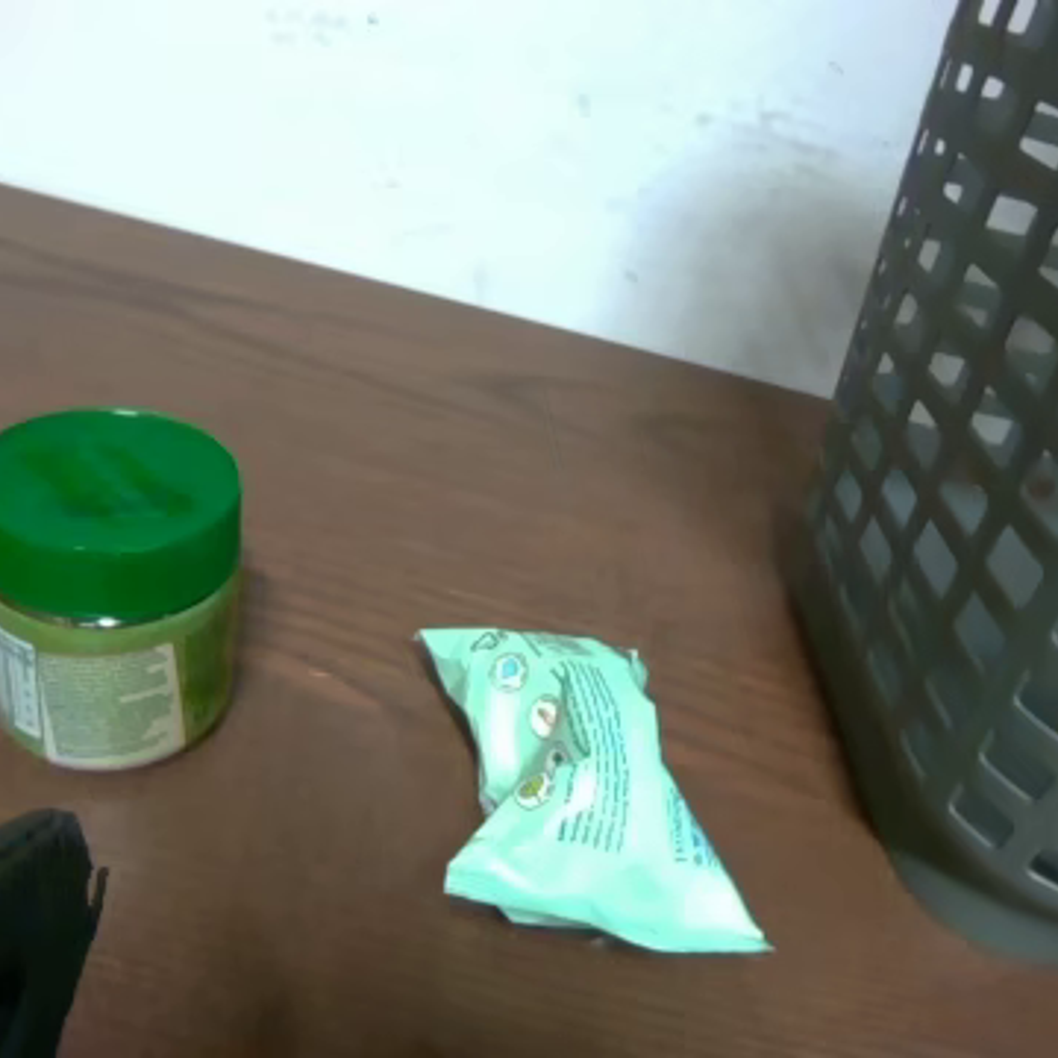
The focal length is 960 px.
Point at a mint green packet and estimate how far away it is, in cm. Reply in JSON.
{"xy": [586, 853], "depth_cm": 24.0}
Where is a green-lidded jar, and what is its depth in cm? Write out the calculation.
Position in the image: (104, 483)
Endpoints: (104, 409), (104, 768)
Apparent span = 768 − 409 = 359 px
Physical span ≈ 9.9 cm
Distance = focal length × physical span ÷ apparent span = 960 × 9.9 ÷ 359 = 26.5 cm
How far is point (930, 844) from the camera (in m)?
0.289
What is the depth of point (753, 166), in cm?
54.8
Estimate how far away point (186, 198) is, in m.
0.582
